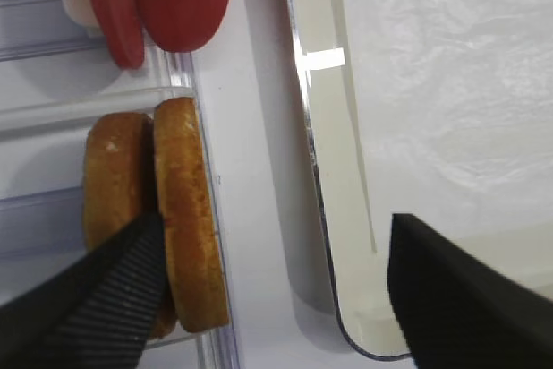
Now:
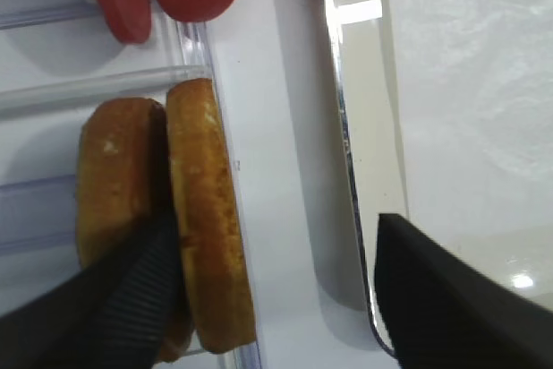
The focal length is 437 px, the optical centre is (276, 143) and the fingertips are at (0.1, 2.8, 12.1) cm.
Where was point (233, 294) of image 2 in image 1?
[205, 268]
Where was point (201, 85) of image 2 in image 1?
[184, 100]
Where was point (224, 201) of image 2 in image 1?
[198, 189]
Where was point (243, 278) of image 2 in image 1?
[214, 255]
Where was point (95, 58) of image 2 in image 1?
[94, 84]
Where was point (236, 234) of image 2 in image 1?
[207, 216]
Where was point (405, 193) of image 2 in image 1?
[367, 204]
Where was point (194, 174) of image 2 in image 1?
[174, 168]
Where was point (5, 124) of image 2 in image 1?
[10, 142]
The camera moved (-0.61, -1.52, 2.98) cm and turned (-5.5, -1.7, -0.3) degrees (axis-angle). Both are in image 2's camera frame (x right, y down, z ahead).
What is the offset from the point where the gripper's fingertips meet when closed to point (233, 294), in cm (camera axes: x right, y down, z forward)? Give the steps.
In image 1: (205, 268)
Lens distortion: small
Corrected for the turn = (205, 268) rotated by (5.5, 1.7, 0.3) degrees = (219, 223)
Parallax in y = 223 - 294 = -71 px
Pixels from centre = 223 - 143 = 80 px
Depth = (focal length * move down - pixels from centre * move ahead) / parallax = (437 * (-1.52) - 80 * 2.98) / (-71) = (-664.24 - 238.4) / (-71) = -902.64 / (-71) = 12.7 cm
Right of the camera = (x - centre x) * depth / focal length = (233 - 276) * 12.7 / 437 = -1.2 cm
Down from the camera = (y - centre y) * depth / focal length = (294 - 143) * 12.7 / 437 = 4.4 cm
From the fingertips = (right, down, depth) - fingertips = (-1.2, 4.4, 12.7) - (0.1, 2.8, 12.1) = (-1.3, 1.6, 0.6) cm
Between the fingers? maybe
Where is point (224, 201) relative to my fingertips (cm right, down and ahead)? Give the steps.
In image 1: (198, 189)
Lens distortion: small
Corrected for the turn = (198, 189) rotated by (5.5, 1.7, 0.3) degrees = (212, 146)
Parallax in y = 146 - 201 = -55 px
Pixels from centre = 146 - 143 = 3 px
Depth = (focal length * move down - pixels from centre * move ahead) / parallax = (437 * (-1.52) - 3 * 2.98) / (-55) = (-664.24 - 8.94) / (-55) = -673.18 / (-55) = 12.2 cm
Right of the camera = (x - centre x) * depth / focal length = (224 - 276) * 12.2 / 437 = -1.5 cm
Down from the camera = (y - centre y) * depth / focal length = (201 - 143) * 12.2 / 437 = 1.6 cm
From the fingertips = (right, down, depth) - fingertips = (-1.5, 1.6, 12.2) - (0.1, 2.8, 12.1) = (-1.6, -1.2, 0.1) cm
Between the fingers? maybe
